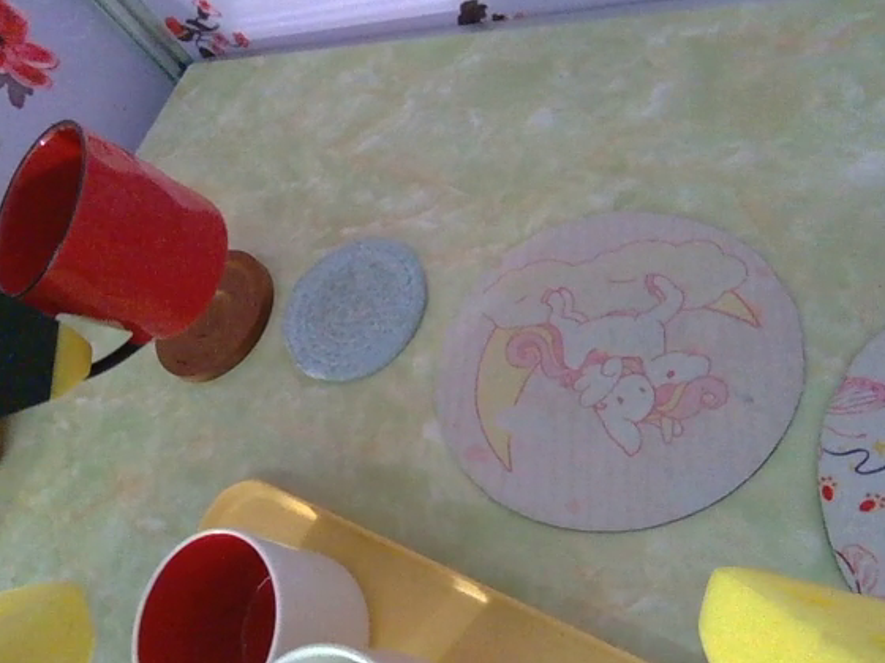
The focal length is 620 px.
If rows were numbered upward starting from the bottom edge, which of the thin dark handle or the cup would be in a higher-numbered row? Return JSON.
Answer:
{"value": "the cup"}
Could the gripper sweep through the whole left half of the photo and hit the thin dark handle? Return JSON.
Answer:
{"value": "yes"}
